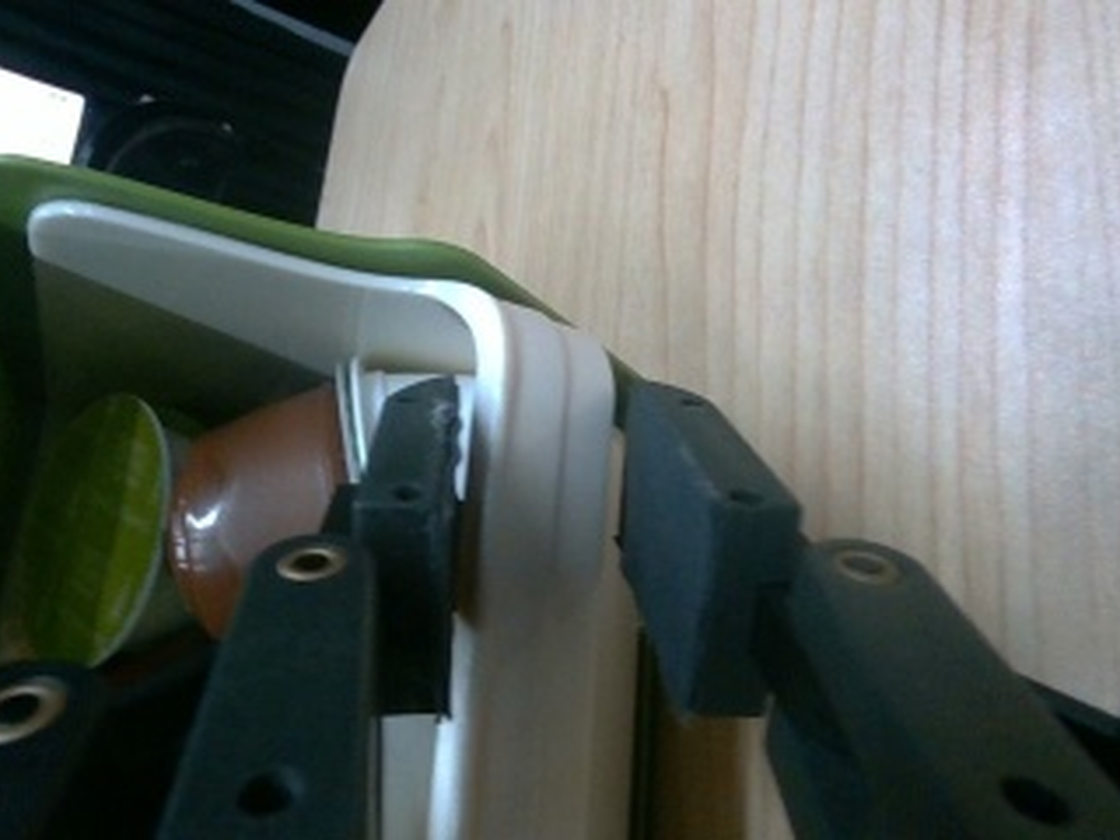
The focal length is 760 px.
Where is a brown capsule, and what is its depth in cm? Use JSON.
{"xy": [253, 505], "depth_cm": 10.8}
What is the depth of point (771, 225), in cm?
14.6
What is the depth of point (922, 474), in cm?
11.0
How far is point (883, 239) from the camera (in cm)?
12.3
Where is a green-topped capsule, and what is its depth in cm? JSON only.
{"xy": [92, 526], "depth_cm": 14.4}
